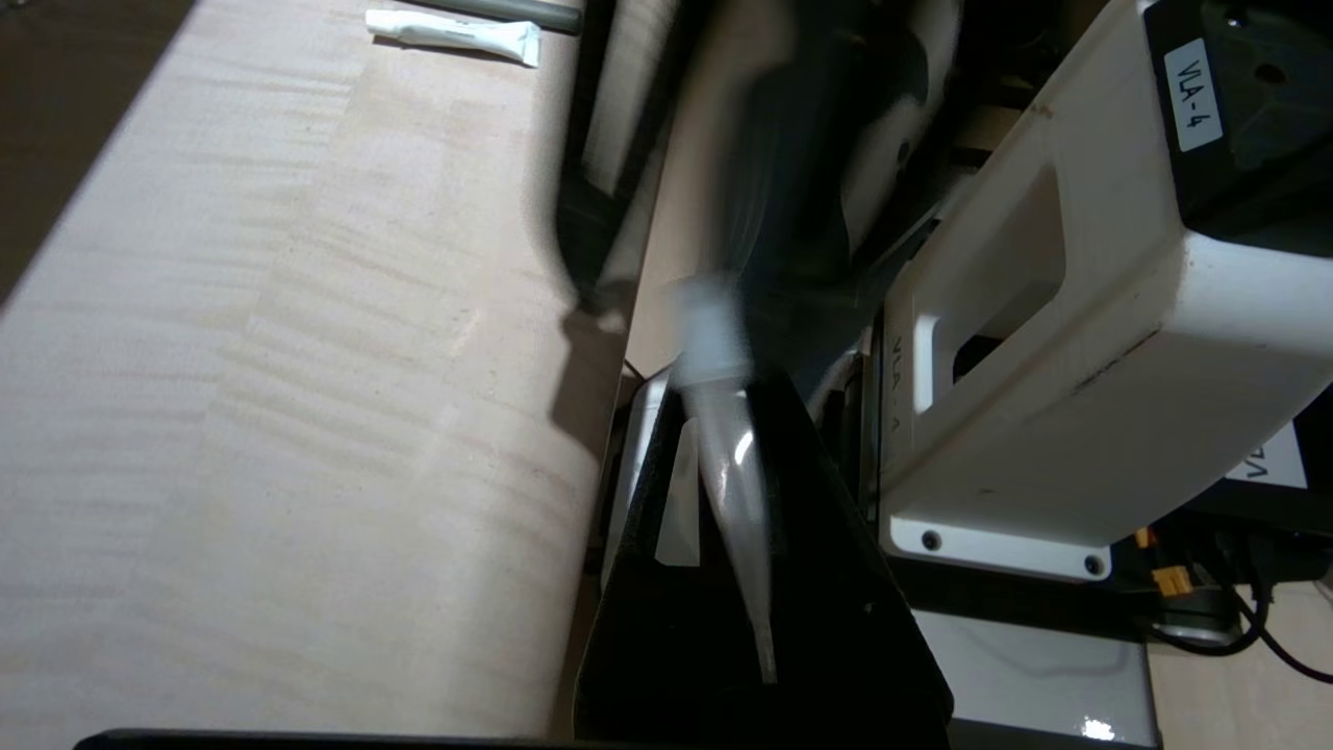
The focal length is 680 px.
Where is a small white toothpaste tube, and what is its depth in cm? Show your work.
Location: (511, 40)
Edges: (368, 29), (538, 45)
Span in the image = √((538 - 368)² + (45 - 29)²) = 171 px
Physical span ≈ 7.3 cm
Distance from the camera = focal length · physical span / span in the image = 680 · 7.3 / 171 = 29.0 cm
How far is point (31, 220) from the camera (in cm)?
24.4
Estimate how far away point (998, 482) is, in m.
0.320
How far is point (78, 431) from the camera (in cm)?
21.8
